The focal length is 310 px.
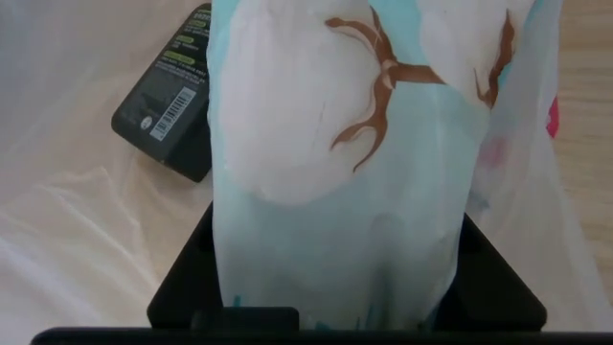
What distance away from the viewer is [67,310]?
0.18 meters

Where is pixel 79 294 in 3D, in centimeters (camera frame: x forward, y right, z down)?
(17.8, -12.8, 6.8)

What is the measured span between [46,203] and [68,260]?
0.05 meters

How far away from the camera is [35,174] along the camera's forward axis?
22.0 centimetres

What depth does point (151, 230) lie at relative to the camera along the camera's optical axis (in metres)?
0.18

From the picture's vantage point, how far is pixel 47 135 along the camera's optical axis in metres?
0.23

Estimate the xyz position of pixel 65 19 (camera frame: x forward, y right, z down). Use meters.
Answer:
(0.266, -0.203, -0.131)

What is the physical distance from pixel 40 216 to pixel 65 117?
0.07 meters

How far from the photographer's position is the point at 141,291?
0.546 feet

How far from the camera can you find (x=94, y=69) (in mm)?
236

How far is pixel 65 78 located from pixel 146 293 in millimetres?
187

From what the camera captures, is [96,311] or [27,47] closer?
[96,311]

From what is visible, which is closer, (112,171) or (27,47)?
(112,171)

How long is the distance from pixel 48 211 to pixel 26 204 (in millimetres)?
24

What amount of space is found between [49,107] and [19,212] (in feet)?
0.26

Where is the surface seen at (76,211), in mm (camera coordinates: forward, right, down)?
(198, -144, 24)

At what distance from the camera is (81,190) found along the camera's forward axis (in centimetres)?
20.2

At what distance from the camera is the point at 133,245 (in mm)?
177

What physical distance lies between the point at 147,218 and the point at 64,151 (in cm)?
9.5

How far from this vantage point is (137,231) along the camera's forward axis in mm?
180

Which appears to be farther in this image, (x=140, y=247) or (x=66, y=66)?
(x=66, y=66)
